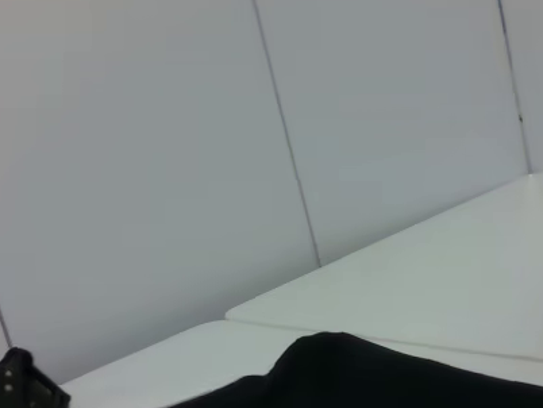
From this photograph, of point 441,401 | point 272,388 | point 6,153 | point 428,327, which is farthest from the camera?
point 6,153

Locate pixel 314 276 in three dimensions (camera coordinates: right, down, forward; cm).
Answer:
(5.3, 8.9, 100.4)

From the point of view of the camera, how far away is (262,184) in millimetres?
1022

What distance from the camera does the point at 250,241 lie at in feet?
3.319

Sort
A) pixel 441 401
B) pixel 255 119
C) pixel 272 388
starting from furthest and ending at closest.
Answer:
pixel 255 119
pixel 272 388
pixel 441 401

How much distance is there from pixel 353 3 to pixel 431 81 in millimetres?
163

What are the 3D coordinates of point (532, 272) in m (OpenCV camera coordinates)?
(0.247, 0.065, 0.779)

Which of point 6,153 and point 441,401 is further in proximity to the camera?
point 6,153

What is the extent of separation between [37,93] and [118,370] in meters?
0.305

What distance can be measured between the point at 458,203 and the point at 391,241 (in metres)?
0.164

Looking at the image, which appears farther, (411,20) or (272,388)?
(411,20)

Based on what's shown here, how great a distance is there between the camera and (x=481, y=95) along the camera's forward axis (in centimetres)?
120.8

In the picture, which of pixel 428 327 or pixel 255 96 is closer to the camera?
pixel 428 327

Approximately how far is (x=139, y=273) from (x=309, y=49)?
1.195 ft

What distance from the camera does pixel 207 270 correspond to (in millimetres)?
978

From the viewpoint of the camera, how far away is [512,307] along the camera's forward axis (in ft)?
2.268

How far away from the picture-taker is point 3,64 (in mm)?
860

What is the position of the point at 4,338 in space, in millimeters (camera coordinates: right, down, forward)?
(-278, 140, 849)

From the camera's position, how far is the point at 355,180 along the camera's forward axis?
1.098 meters

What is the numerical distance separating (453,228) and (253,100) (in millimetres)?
303

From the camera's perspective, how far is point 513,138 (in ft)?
4.069

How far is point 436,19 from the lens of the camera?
116.4 centimetres

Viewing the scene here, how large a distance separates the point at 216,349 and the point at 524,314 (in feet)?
0.985
